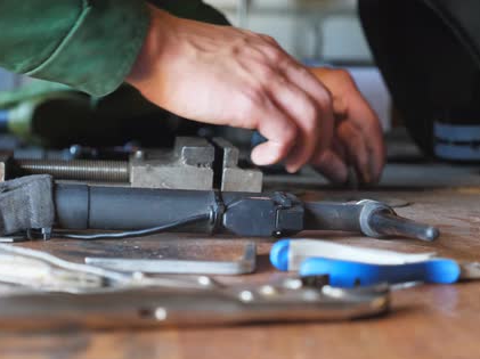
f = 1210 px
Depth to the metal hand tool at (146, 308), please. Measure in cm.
Around 54.3 cm.
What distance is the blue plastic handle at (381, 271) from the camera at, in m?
Around 0.614 m.
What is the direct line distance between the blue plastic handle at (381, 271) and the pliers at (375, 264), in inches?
Around 0.2 in.
